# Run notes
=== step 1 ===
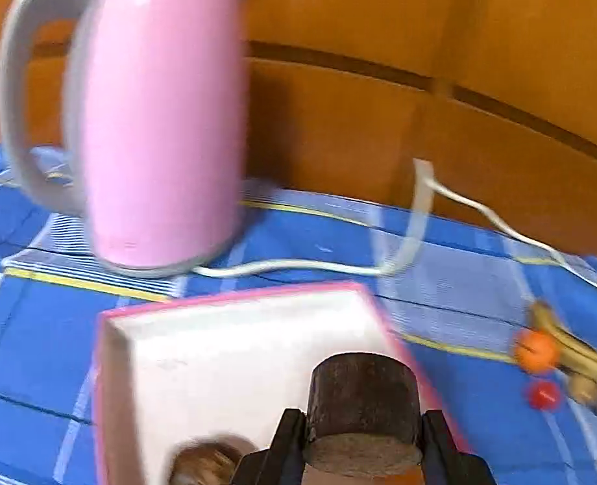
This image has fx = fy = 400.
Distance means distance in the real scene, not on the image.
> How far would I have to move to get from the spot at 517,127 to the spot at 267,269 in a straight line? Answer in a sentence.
The segment joining the spot at 517,127 and the spot at 267,269 has a length of 34.5cm.
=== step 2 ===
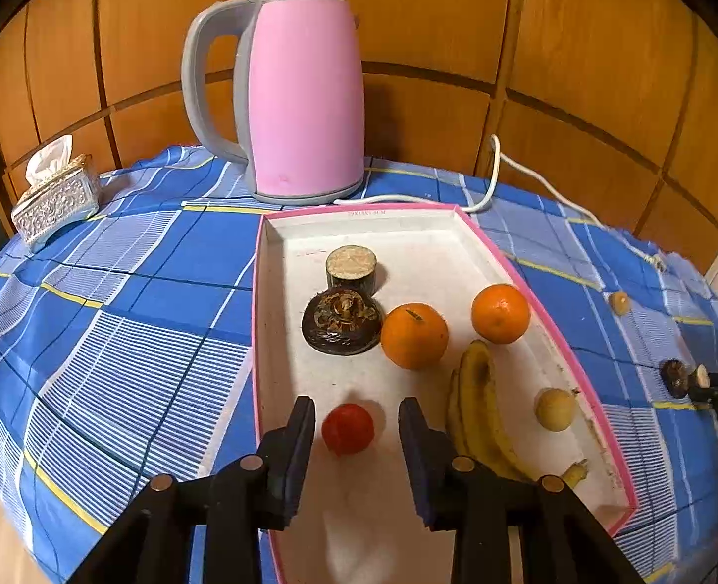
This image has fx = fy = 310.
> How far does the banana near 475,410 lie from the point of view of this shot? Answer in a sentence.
From the lens, the banana near 475,410 is about 13.4cm away.
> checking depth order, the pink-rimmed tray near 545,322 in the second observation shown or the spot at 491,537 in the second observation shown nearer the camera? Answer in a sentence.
Between the pink-rimmed tray near 545,322 in the second observation shown and the spot at 491,537 in the second observation shown, the one that comes first in depth is the spot at 491,537 in the second observation shown.
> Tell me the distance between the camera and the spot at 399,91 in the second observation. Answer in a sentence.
Judging by eye, the spot at 399,91 in the second observation is 38.9cm from the camera.
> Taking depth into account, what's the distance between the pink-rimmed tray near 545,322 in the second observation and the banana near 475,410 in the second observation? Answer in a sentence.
Measured in 3D, the distance from the pink-rimmed tray near 545,322 in the second observation to the banana near 475,410 in the second observation is 9.5cm.
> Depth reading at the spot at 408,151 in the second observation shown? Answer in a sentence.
From the lens, the spot at 408,151 in the second observation shown is about 45.5cm away.
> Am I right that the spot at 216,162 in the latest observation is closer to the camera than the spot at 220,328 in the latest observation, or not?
no
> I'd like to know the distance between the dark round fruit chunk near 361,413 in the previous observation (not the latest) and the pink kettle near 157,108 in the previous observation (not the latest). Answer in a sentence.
The distance from the dark round fruit chunk near 361,413 in the previous observation (not the latest) to the pink kettle near 157,108 in the previous observation (not the latest) is 22.7cm.
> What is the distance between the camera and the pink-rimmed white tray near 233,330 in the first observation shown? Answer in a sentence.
The z-distance from the camera to the pink-rimmed white tray near 233,330 in the first observation shown is 27.1cm.
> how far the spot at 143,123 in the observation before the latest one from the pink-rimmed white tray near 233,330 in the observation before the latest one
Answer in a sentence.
In the real scene, the spot at 143,123 in the observation before the latest one and the pink-rimmed white tray near 233,330 in the observation before the latest one are separated by 15.4cm, point to point.
